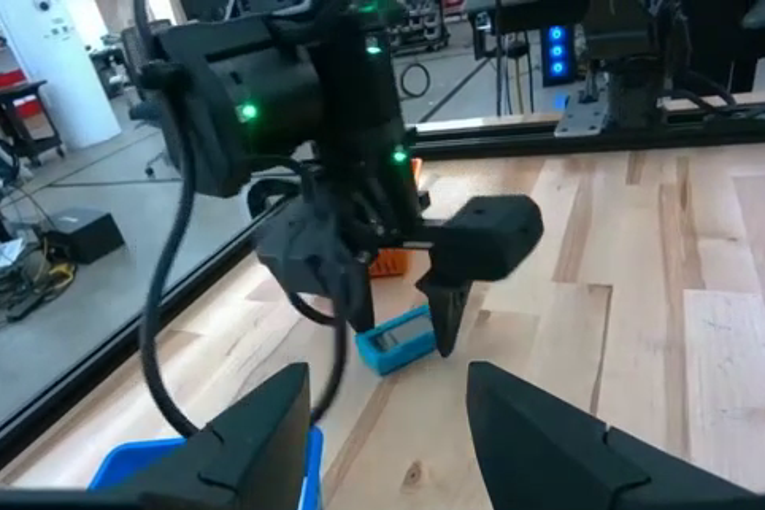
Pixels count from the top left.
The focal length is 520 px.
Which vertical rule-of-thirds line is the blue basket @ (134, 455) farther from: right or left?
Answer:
right
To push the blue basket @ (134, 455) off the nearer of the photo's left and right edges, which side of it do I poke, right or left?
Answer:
right
